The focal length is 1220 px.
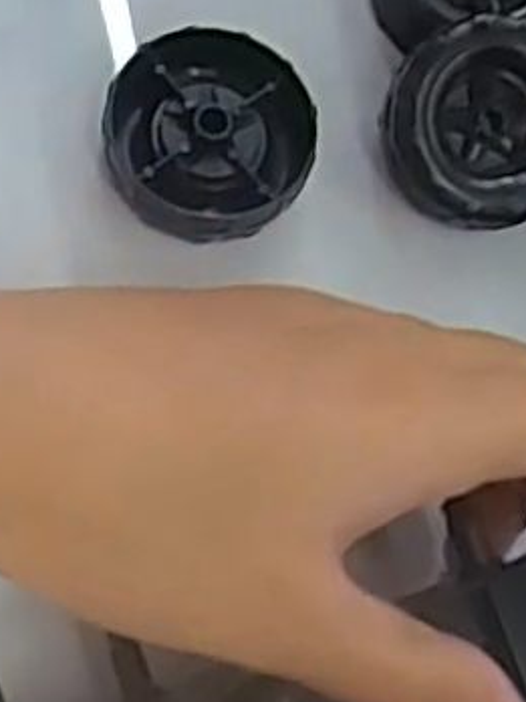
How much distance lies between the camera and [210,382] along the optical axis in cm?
19.4

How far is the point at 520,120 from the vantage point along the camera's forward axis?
0.283m

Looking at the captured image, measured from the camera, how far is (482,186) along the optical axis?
0.275m

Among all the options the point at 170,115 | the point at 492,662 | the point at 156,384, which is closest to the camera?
the point at 156,384

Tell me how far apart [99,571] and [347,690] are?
0.155 ft

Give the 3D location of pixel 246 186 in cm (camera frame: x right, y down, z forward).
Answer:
(-0.4, -3.7, 27.3)

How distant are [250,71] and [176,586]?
13.0 cm

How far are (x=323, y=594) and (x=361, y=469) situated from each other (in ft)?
0.071

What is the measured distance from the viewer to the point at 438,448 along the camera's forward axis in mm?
206

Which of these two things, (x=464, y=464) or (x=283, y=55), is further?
(x=283, y=55)

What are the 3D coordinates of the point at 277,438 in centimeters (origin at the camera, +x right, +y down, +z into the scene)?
(0.2, 1.4, 19.4)

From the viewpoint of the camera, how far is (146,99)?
27.7 cm

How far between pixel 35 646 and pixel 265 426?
0.074m

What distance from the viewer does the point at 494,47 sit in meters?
0.275

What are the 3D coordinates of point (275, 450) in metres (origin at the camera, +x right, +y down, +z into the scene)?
(0.002, 0.016, 0.194)

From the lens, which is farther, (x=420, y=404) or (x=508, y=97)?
(x=508, y=97)

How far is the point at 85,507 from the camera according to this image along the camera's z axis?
19.1 centimetres

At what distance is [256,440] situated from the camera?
0.193 m

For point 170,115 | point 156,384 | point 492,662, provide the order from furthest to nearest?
point 170,115
point 492,662
point 156,384

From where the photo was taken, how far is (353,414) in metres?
0.199

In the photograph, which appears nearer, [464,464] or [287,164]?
[464,464]

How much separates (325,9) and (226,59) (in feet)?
0.109
